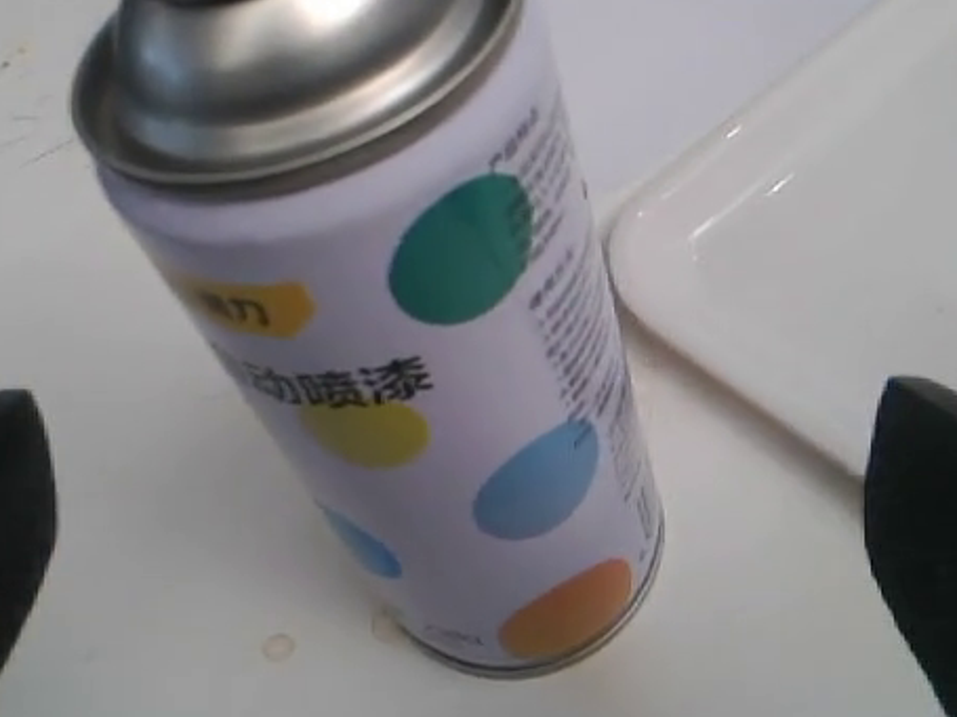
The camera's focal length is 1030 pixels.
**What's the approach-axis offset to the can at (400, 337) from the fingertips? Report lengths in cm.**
1.3

